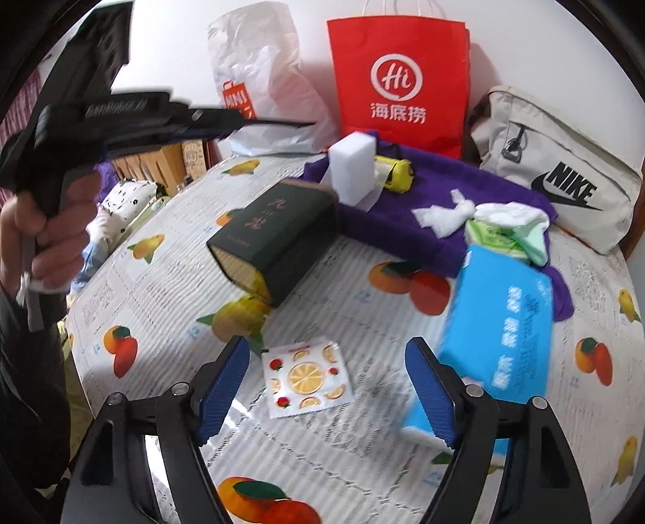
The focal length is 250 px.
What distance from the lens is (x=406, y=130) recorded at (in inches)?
14.13

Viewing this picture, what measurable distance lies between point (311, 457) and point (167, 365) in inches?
6.43

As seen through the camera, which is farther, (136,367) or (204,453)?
(136,367)

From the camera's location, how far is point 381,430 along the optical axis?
0.152 m

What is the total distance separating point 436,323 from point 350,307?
0.080m

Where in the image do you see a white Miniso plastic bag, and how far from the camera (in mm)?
(262,81), 312 mm

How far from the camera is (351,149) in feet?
0.772

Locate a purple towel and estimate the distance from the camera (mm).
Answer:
(455, 181), 336 mm

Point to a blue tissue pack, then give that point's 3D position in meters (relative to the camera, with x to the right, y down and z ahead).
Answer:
(503, 322), at (0.117, 0.032, 0.133)

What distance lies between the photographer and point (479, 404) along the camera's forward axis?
63 millimetres

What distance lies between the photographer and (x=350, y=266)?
0.256 m

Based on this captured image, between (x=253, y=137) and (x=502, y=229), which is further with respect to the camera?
(x=253, y=137)

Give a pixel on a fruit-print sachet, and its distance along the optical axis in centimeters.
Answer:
(306, 375), 18.6 centimeters

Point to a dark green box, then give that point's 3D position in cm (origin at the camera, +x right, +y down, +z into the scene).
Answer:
(274,238), at (-4.4, -3.0, 20.2)

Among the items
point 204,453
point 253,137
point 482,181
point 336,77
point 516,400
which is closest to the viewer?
point 516,400

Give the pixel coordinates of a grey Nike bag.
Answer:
(556, 169)

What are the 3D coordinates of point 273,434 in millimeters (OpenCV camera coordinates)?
(-41, 120, 156)

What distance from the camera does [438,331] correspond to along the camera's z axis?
0.654 feet

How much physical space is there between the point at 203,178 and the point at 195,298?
33.1cm

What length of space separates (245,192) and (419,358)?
380 mm

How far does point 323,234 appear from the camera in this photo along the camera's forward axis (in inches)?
9.82

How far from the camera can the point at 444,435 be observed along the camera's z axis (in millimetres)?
65

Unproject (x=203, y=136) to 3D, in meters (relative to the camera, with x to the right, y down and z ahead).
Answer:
(-0.094, -0.105, 0.151)
